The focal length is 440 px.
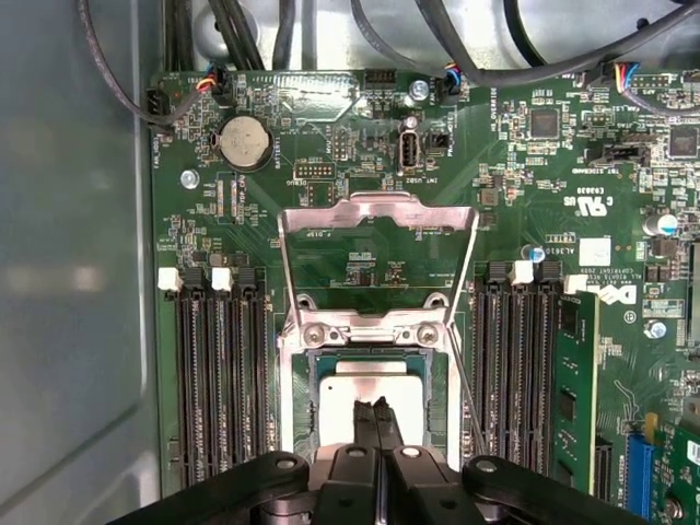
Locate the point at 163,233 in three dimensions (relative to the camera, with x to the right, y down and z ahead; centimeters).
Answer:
(-7.7, -1.6, 18.1)

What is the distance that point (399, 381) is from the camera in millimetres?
177

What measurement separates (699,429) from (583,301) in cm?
6.3

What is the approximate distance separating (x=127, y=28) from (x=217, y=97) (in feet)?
0.14

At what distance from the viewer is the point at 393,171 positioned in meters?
0.18

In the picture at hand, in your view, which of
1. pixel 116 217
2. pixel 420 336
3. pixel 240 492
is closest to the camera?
pixel 240 492

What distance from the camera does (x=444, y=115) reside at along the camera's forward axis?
17.9cm

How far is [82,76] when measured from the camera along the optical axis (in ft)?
0.45

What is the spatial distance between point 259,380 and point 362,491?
0.331 feet

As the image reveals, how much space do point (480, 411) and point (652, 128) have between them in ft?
0.46

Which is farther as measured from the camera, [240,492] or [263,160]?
[263,160]

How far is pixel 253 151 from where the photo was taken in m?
0.17

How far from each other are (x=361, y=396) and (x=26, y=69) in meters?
0.15

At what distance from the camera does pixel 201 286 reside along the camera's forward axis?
0.547 ft

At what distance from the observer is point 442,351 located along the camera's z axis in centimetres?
18.2

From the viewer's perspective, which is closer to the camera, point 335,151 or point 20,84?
point 20,84

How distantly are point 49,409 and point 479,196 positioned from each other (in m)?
0.17

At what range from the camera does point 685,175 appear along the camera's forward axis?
180 mm

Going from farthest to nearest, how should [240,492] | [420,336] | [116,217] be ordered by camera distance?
1. [420,336]
2. [116,217]
3. [240,492]

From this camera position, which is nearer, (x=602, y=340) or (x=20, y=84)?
(x=20, y=84)

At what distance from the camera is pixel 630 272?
182 mm

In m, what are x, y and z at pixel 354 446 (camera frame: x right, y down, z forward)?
(0.002, 0.048, 0.117)

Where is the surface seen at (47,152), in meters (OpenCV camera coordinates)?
(-0.085, -0.033, 0.121)
